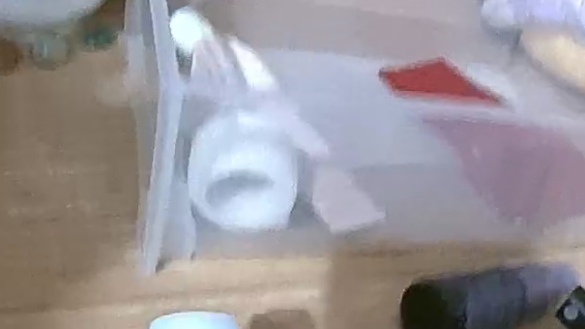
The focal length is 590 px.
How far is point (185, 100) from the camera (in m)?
0.152
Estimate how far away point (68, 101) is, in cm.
26.8
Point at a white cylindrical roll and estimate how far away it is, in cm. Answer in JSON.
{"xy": [241, 175], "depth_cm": 18.2}
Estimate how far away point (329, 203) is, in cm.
20.1
